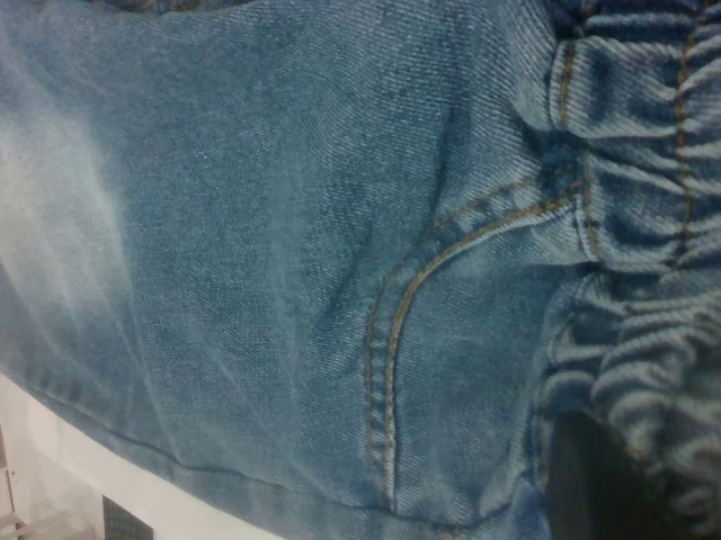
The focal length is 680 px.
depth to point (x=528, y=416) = 158 millimeters
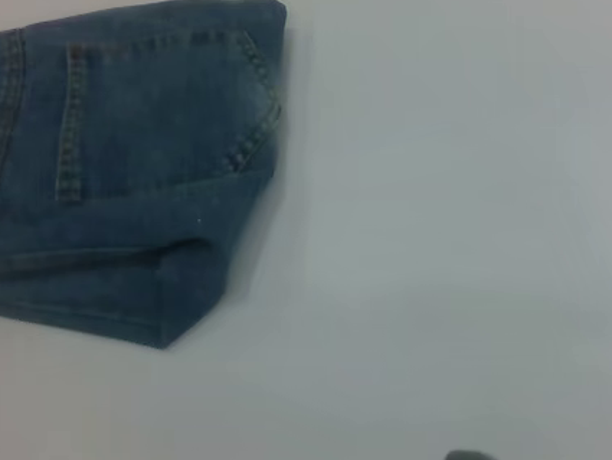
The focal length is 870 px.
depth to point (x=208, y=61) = 569 millimeters
